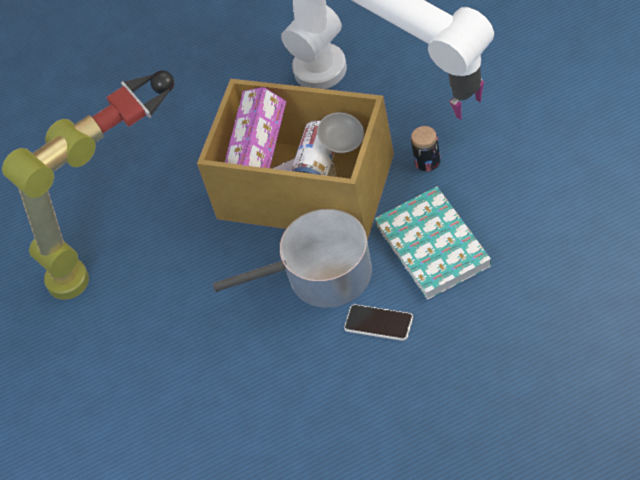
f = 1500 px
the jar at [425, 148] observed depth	3.56 m
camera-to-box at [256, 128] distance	3.48 m
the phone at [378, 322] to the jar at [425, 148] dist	0.45 m
